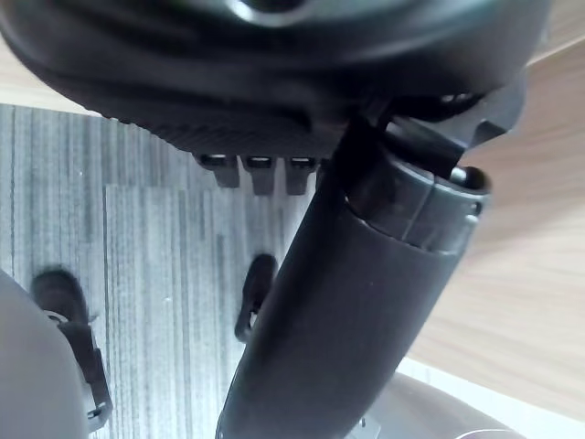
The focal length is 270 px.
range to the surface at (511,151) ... 40cm.
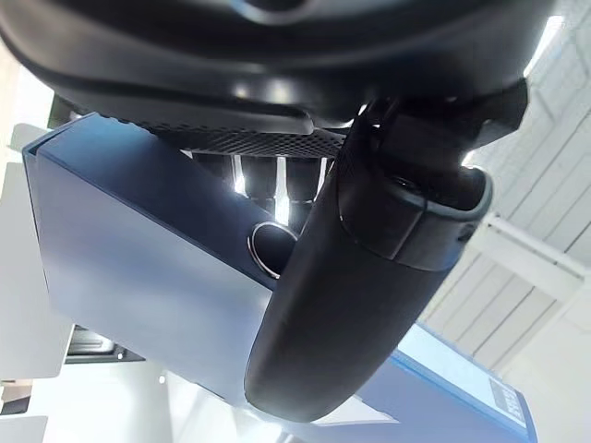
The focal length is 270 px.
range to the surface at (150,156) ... 9cm.
